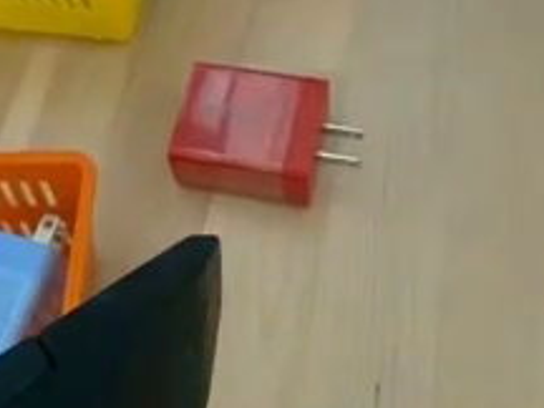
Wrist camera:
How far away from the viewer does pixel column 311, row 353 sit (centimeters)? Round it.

About 30 centimeters.

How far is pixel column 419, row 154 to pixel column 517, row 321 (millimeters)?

Around 77 millimeters.

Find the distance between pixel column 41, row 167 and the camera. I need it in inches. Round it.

The camera is 11 inches from pixel column 41, row 167.

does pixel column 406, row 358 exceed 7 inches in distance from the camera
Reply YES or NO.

YES

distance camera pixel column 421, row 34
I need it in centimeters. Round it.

Looks like 36 centimeters.

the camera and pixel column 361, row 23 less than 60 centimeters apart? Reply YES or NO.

YES

